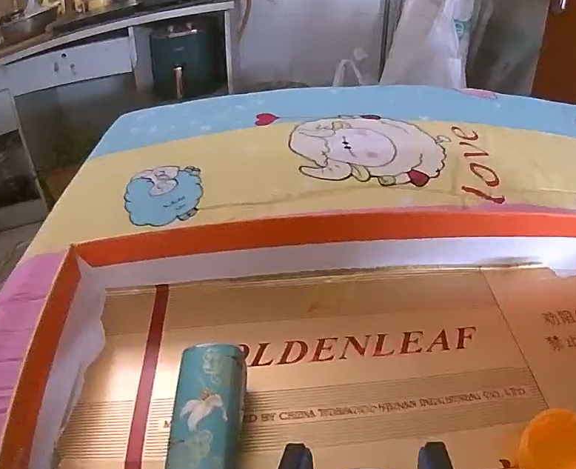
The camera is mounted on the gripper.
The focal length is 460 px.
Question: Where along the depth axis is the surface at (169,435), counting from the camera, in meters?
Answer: Around 0.130 m

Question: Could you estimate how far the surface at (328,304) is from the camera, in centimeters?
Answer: Around 18.6 cm

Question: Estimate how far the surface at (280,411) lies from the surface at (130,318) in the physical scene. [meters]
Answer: Around 0.081 m

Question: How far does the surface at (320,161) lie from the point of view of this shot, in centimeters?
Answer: Around 30.0 cm

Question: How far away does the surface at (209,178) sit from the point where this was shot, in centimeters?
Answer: Around 29.3 cm

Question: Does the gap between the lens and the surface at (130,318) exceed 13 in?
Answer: No

